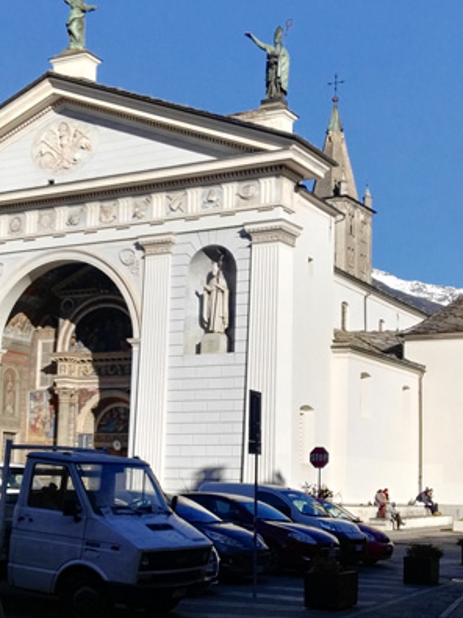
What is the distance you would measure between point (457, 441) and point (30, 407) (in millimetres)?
16306

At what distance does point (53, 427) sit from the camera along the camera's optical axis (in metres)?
37.6

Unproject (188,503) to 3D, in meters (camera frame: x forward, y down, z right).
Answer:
(19.22, 3.46, -0.77)

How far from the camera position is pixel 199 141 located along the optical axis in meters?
33.7

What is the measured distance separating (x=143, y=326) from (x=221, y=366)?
3.26m

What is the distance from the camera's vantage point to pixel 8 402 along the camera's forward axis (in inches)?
1486

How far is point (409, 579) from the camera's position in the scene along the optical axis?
1854 centimetres

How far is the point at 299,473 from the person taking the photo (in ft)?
105

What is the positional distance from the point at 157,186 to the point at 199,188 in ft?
5.07

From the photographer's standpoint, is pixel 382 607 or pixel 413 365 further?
pixel 413 365

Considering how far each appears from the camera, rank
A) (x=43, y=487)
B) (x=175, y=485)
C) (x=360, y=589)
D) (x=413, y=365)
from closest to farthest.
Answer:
(x=43, y=487) → (x=360, y=589) → (x=175, y=485) → (x=413, y=365)

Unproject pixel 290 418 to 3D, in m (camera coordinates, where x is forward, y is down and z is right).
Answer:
(31.21, 3.17, 1.70)

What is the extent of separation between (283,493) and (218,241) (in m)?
11.6

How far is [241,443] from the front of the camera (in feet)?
100

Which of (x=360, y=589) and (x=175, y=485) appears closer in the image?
(x=360, y=589)

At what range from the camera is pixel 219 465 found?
103 ft

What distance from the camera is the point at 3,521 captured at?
42.5 ft

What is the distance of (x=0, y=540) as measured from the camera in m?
12.9

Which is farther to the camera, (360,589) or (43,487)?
(360,589)

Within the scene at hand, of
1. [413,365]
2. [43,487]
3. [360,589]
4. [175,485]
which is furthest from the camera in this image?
[413,365]

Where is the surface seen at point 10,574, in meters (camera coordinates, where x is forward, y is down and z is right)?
(12.81, 3.16, -2.63)

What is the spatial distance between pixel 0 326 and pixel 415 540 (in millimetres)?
15706

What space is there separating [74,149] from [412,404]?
16.1 meters
